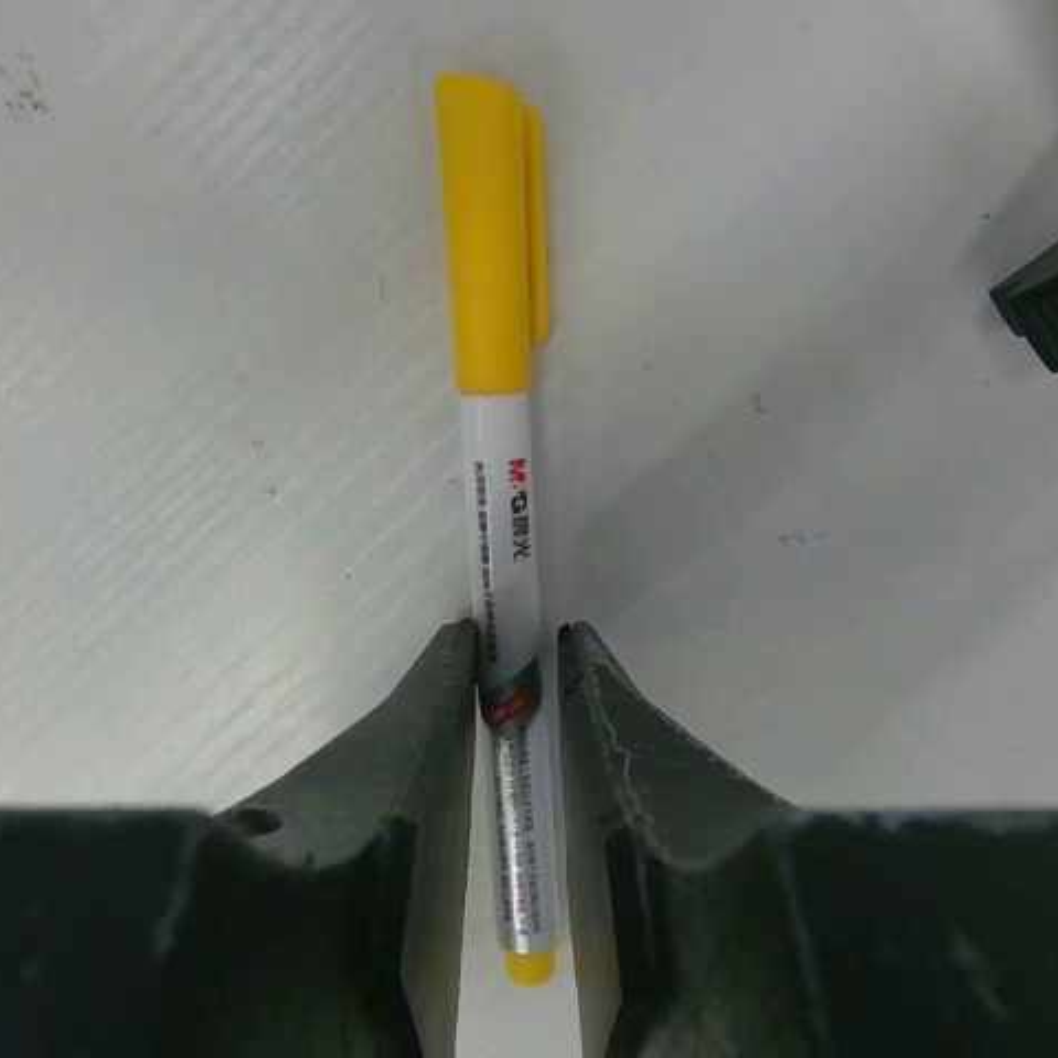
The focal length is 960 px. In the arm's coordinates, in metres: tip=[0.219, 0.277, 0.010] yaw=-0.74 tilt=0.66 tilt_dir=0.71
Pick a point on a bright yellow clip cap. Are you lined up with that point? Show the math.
Bright yellow clip cap: at (488, 122)
Spot straight below the gripper: (516, 639)
Gap right in the picture ≈ -0.005 m
Gap up in the picture ≈ 0.074 m
Picture right, in the arm's axes = (cos(yaw), sin(yaw)) = (cos(-0.74), sin(-0.74)) = (0.738, -0.674)
Picture up, in the arm's axes = (-sin(yaw), cos(yaw)) = (0.674, 0.738)
Move = gap right × picture right + gap up × picture up = -0.005 × (0.738, -0.674) + 0.074 × (0.674, 0.738) = (0.046, 0.058) m
New position = tip + move = (0.219, 0.277) + (0.046, 0.058) = (0.265, 0.335) m
Length of the move = √(0.046² + 0.058²) = 0.074 m
Lined up (within 0.02 m)? 0.074 ≥ 0.02, so no
